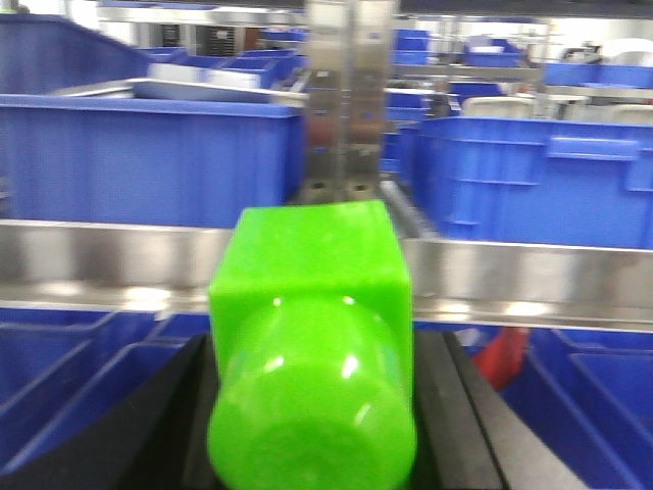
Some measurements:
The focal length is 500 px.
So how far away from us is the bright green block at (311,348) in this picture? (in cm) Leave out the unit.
7.5

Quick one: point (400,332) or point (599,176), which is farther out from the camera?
point (599,176)

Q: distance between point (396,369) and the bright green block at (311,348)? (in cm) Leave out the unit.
1.5

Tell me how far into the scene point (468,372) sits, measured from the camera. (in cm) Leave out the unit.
9.5

